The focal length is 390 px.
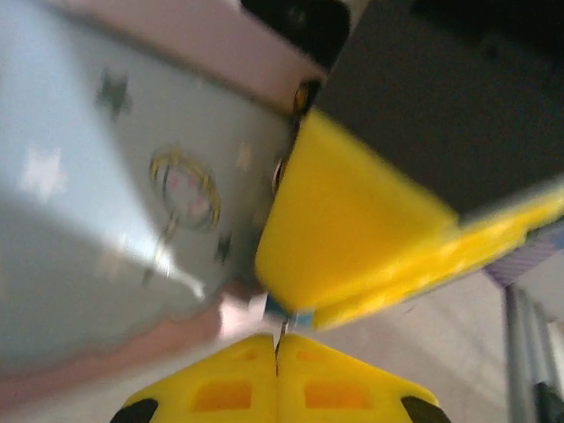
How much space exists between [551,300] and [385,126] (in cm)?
64.7

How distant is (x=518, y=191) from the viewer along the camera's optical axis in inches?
2.56

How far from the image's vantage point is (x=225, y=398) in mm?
73

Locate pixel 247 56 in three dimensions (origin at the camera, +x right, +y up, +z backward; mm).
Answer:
(-7, 33, -82)

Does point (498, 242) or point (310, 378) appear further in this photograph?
point (498, 242)

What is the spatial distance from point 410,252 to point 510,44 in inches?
1.87

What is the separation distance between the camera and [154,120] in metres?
0.07

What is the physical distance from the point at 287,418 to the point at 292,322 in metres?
0.03

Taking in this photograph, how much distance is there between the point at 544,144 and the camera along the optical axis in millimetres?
67

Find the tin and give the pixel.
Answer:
[82,218]

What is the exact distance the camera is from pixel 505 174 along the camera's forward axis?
0.07 m

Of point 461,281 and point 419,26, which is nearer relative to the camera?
point 419,26

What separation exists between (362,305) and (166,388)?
0.05 metres

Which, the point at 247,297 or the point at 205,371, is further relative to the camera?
the point at 247,297

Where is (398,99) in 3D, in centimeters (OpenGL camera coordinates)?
(2.2, 2.1, -7.4)

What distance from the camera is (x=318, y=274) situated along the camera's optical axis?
0.08m

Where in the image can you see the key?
(283, 327)

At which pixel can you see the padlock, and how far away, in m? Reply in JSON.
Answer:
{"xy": [300, 318], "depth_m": 0.090}

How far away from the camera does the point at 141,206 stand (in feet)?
0.23

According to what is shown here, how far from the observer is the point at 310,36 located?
5.59 inches
